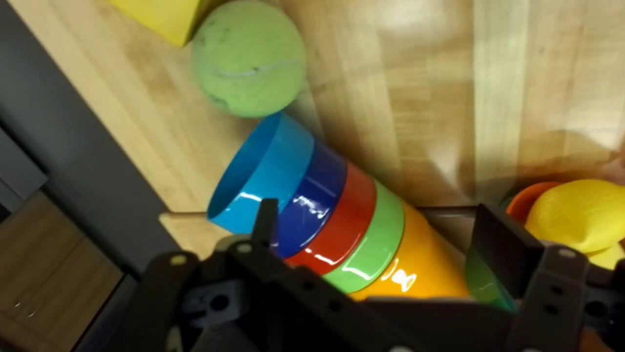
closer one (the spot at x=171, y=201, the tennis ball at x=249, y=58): The tennis ball at x=249, y=58
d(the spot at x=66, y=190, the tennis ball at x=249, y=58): 243.8 centimeters
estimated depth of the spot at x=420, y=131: 25.5 centimeters
